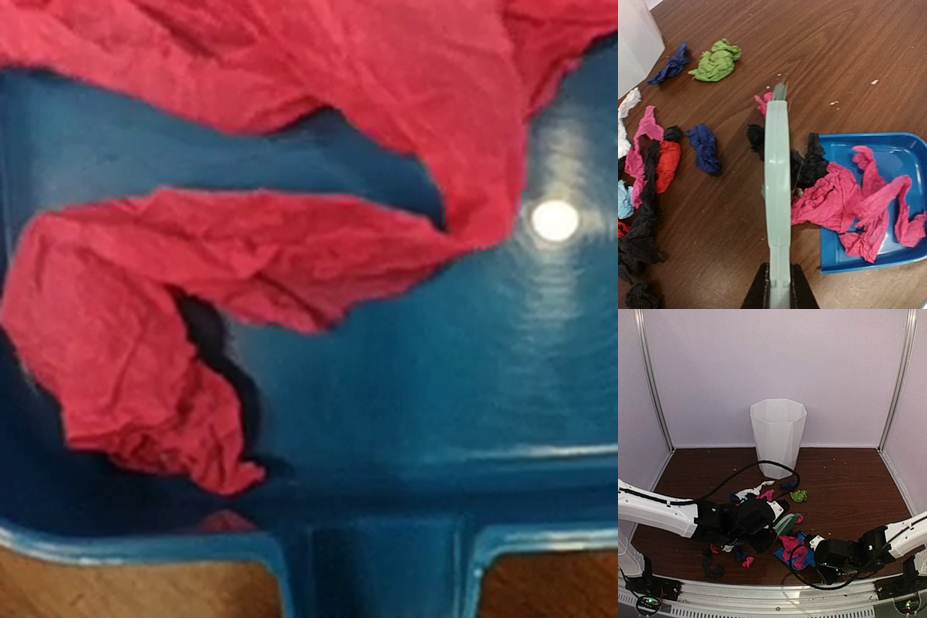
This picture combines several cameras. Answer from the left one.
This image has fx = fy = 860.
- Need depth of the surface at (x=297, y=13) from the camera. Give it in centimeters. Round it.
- 9 centimeters
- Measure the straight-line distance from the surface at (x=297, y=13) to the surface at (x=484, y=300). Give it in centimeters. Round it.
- 4 centimeters
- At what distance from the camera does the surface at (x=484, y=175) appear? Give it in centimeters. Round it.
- 9 centimeters
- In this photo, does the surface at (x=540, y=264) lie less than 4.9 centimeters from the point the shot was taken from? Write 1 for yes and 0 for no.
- 0
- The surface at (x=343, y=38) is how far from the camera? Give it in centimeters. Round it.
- 9 centimeters
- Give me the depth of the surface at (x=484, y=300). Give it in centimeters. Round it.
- 10 centimeters
